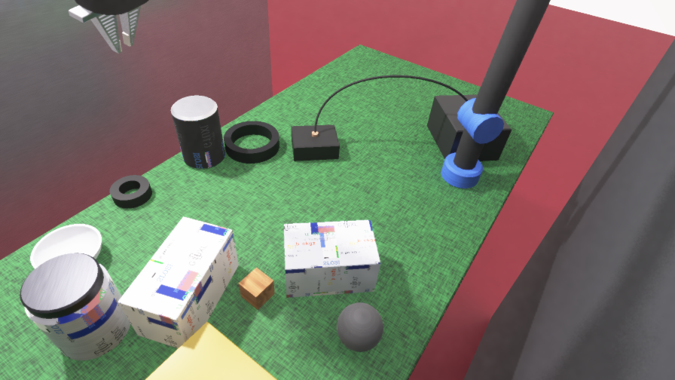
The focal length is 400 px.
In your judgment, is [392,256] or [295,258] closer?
[295,258]

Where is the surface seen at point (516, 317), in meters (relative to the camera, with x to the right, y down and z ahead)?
(0.396, 0.282, 0.885)

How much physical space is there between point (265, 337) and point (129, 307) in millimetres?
160

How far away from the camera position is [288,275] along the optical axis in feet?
1.656

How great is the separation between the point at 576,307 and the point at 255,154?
53.7 cm

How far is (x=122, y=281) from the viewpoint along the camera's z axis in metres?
0.543

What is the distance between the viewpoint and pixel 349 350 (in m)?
0.494

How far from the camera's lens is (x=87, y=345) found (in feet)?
1.449

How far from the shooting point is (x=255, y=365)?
428mm

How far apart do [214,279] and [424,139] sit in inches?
20.18

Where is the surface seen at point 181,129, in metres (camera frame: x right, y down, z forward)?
(-0.256, -0.099, 0.655)

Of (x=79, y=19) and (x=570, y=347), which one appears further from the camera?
(x=570, y=347)

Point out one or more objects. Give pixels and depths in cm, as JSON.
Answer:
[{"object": "box", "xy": [330, 258], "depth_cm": 51.1}, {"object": "can", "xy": [199, 131], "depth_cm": 65.6}, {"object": "ball", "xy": [360, 327], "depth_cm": 46.0}]

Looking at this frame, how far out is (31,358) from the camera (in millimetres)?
463

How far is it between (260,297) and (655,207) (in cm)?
44.3

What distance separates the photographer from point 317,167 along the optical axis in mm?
740

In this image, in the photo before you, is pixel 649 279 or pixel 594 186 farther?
pixel 594 186

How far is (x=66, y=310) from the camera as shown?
0.398 meters
